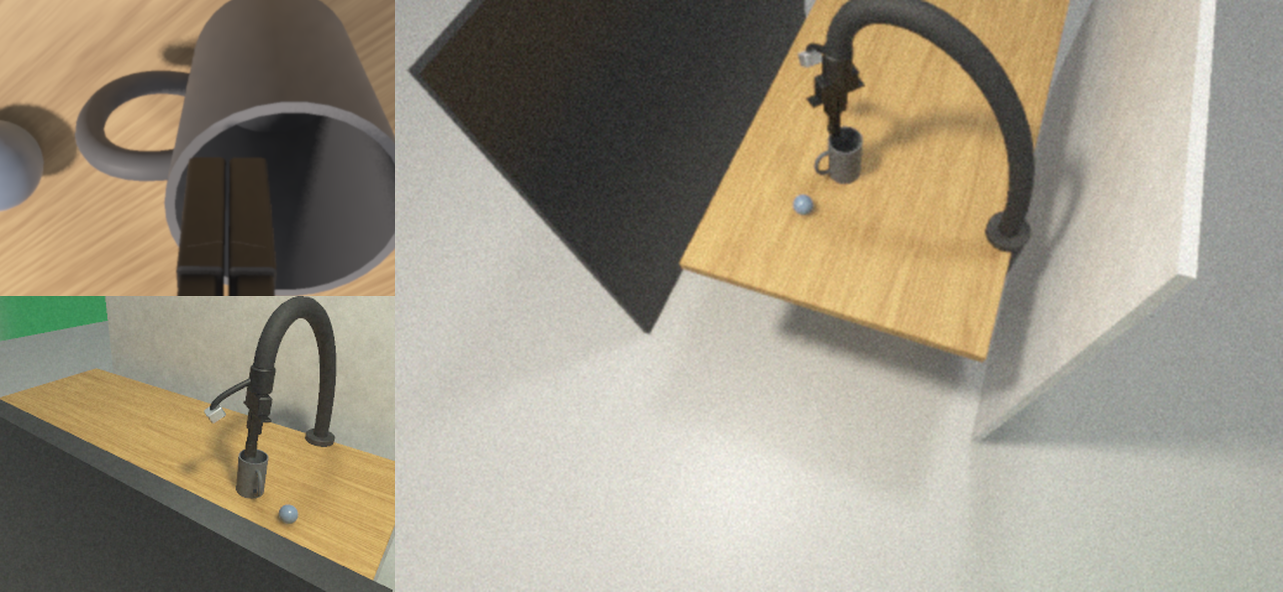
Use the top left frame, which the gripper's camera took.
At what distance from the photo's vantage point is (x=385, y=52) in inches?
8.98

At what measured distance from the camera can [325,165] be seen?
0.213 m

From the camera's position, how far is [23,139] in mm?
243

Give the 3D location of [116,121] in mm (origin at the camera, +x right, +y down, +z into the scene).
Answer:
(-39, -13, 258)

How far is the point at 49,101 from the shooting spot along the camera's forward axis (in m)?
0.255

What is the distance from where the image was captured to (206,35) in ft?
0.689

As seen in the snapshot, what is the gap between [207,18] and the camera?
0.226 meters

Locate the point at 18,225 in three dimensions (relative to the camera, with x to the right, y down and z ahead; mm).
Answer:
(-100, 43, 301)

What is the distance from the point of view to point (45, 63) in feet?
0.802

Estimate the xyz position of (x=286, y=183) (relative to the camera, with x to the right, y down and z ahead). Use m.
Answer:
(0.037, 0.015, 0.215)

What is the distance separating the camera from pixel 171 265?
310 millimetres

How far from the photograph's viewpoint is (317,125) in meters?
0.238
